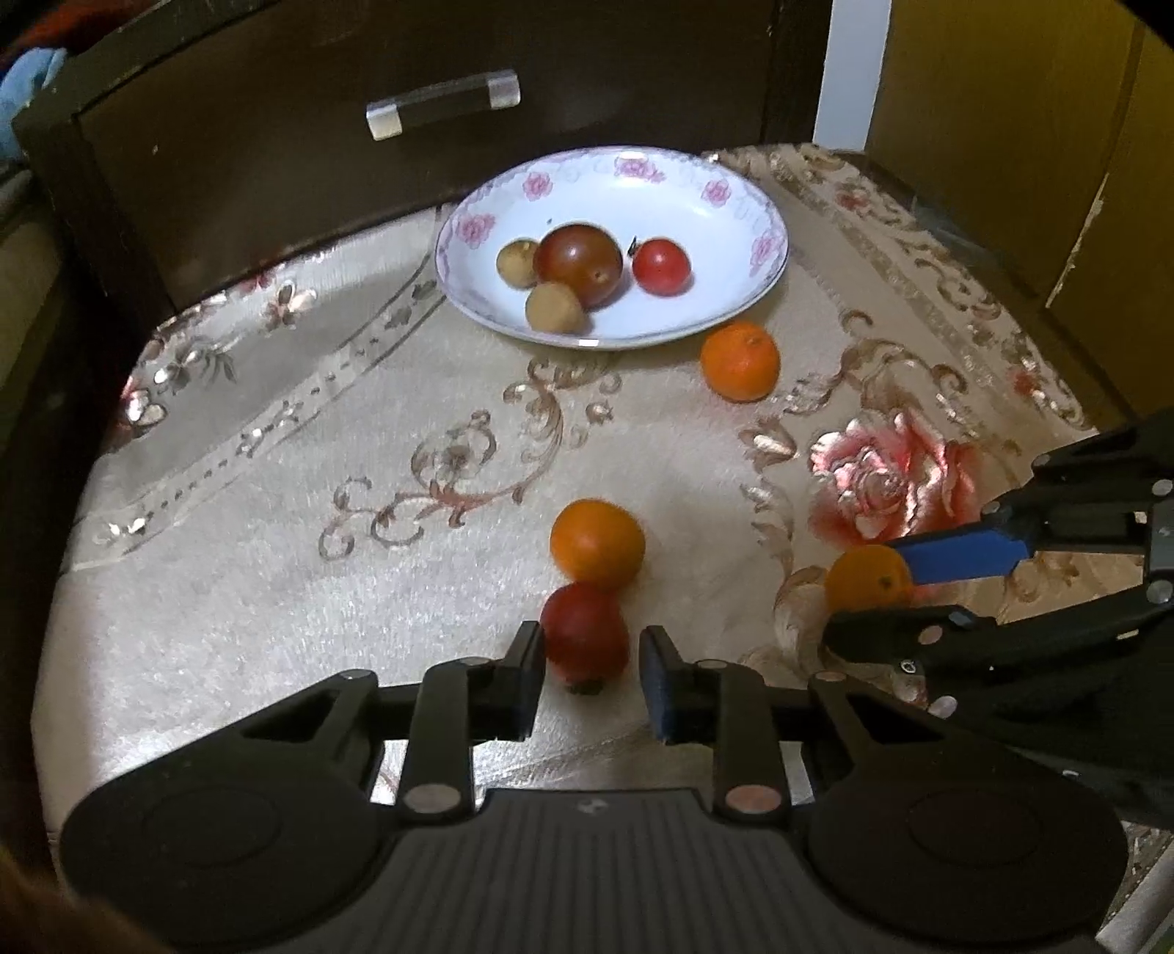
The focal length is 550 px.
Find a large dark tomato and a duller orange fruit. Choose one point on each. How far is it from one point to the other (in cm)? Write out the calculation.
Large dark tomato: at (580, 256), depth ≈ 23.0 cm
Duller orange fruit: at (739, 356), depth ≈ 21.3 cm
Gap in the image plane ≈ 8.4 cm
Depth gap = 23.0 − 21.3 = 1.7 cm
Total distance = √(gap in the image plane² + depth gap²) = √(8.4² + 1.7²) = 8.6 cm
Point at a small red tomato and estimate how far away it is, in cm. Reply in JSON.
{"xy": [662, 269], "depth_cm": 24.4}
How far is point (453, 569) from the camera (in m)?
0.204
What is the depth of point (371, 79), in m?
0.224
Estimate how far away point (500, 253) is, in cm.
25.6
